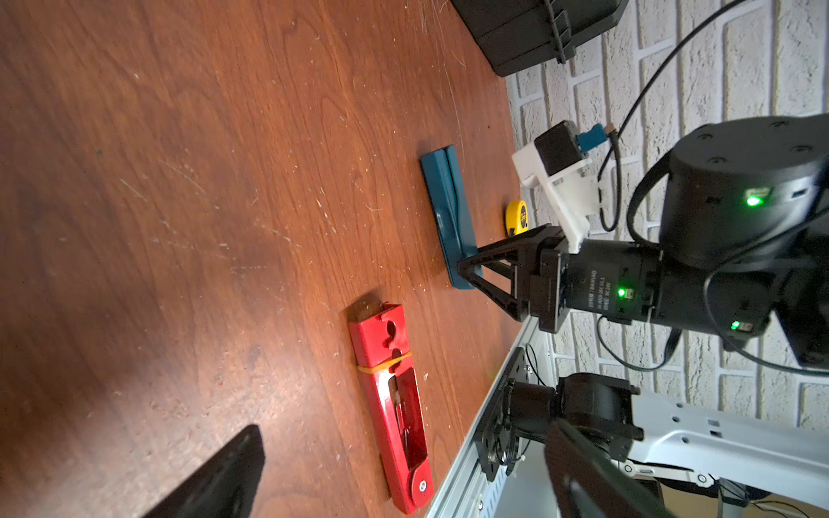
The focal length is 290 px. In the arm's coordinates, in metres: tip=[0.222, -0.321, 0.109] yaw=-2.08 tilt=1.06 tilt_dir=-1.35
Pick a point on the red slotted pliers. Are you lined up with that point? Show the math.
Red slotted pliers: at (390, 404)
Spot straight below the gripper: (259, 386)
Error right in the picture ≈ 0.086 m
Error up in the picture ≈ -0.024 m
Picture right, in the arm's axes = (cos(yaw), sin(yaw)) = (cos(-2.08), sin(-2.08)) = (-0.487, -0.873)
Picture up, in the arm's axes = (-sin(yaw), cos(yaw)) = (0.873, -0.487)
Move = error right * picture right + error up * picture up = 0.086 * (-0.487, -0.873) + (-0.024) * (0.873, -0.487) = (-0.063, -0.063) m
New position = tip + move = (0.222, -0.321) + (-0.063, -0.063) = (0.159, -0.384) m
Distance to move = sqrt((-0.063)^2 + (-0.063)^2) = 0.089 m
Lined up (within 0.02 m)? 0.089 >= 0.02, so no
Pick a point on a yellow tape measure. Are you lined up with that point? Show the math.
Yellow tape measure: at (516, 217)
Spot straight below the gripper: (259, 386)
Error right in the picture ≈ 0.385 m
Error up in the picture ≈ 0.178 m
Picture right, in the arm's axes = (cos(yaw), sin(yaw)) = (cos(-2.08), sin(-2.08)) = (-0.487, -0.873)
Picture up, in the arm's axes = (-sin(yaw), cos(yaw)) = (0.873, -0.487)
Move = error right * picture right + error up * picture up = 0.385 * (-0.487, -0.873) + 0.178 * (0.873, -0.487) = (-0.032, -0.423) m
New position = tip + move = (0.222, -0.321) + (-0.032, -0.423) = (0.190, -0.744) m
Distance to move = sqrt((-0.032)^2 + (-0.423)^2) = 0.424 m
Lined up (within 0.02 m)? 0.424 >= 0.02, so no
